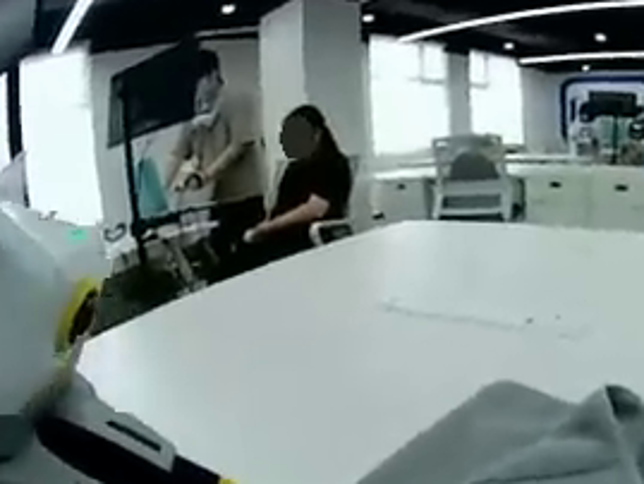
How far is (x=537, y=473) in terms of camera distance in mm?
228

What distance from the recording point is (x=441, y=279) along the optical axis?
0.738m

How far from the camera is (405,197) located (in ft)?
10.578

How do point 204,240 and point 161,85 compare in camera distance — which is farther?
point 204,240

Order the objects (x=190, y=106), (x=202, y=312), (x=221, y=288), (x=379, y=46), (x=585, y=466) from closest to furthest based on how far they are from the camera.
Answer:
1. (x=585, y=466)
2. (x=202, y=312)
3. (x=221, y=288)
4. (x=190, y=106)
5. (x=379, y=46)

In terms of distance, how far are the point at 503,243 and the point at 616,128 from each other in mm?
4843

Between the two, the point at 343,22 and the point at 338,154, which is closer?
the point at 338,154

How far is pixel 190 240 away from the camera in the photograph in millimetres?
2321

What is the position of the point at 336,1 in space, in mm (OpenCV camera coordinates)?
(-64, -2084, 4093)

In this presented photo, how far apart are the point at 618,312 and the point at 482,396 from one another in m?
0.259

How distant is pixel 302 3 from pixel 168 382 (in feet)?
12.943

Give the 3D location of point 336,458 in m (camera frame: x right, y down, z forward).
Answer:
(0.004, 0.146, 0.327)

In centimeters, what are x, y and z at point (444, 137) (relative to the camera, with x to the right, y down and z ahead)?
(66.9, -61.9, 287.2)

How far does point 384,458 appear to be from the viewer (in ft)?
1.031

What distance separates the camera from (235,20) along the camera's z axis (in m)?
4.525

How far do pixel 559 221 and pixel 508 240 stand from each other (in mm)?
1776

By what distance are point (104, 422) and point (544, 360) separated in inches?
14.59

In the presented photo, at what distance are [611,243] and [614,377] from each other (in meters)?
0.575

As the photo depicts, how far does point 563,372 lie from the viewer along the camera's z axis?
0.382 metres

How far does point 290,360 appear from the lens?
0.528 metres

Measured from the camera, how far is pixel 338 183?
2302mm

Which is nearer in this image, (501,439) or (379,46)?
(501,439)

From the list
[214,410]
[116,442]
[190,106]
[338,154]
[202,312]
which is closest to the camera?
[116,442]
